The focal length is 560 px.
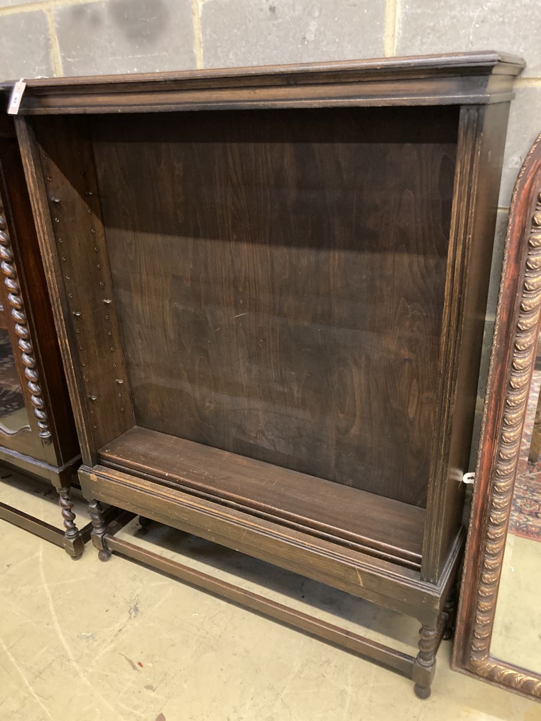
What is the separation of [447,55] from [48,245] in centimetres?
102

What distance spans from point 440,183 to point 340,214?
0.73 ft

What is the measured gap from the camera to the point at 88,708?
134 cm

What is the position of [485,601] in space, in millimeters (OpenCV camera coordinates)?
(494, 554, 1283)

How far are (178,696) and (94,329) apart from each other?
0.98 meters

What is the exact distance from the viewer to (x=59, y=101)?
122 cm

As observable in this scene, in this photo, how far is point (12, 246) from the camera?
1.47 m

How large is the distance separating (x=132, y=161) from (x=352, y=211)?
621mm

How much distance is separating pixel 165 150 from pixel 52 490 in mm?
1389

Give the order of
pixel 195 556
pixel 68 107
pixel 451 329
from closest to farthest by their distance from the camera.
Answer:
pixel 451 329 → pixel 68 107 → pixel 195 556

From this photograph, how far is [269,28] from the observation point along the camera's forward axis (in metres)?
1.26

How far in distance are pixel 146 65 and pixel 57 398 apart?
3.15 ft

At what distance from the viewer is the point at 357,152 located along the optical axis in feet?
3.86

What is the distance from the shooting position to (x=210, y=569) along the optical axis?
1.73m

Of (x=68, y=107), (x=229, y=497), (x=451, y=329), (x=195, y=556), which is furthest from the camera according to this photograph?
(x=195, y=556)

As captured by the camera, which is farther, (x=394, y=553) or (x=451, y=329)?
(x=394, y=553)

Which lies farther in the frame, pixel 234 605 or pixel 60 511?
pixel 60 511

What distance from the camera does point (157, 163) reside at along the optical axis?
1428 mm

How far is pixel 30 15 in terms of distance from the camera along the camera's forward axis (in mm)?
1581

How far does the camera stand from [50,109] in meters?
1.24

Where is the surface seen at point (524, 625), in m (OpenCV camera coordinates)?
(0.58, 0.61, 1.28)

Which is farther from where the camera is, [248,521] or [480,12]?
[248,521]

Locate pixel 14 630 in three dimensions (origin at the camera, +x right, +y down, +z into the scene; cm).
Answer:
(-72, 76, 156)
